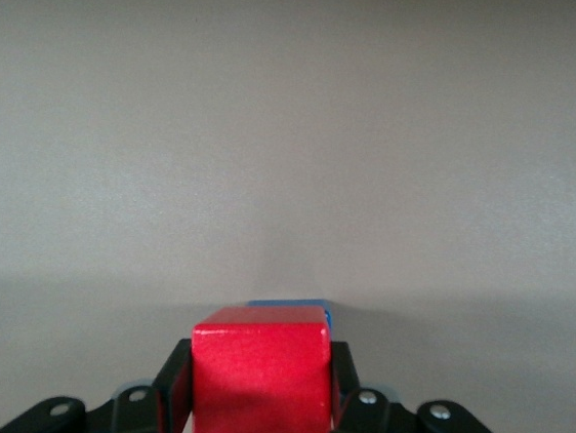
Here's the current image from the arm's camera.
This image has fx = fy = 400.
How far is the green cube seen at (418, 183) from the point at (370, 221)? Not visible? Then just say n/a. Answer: n/a
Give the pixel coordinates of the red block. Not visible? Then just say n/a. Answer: (260, 384)
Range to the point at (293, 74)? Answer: 10.2 inches
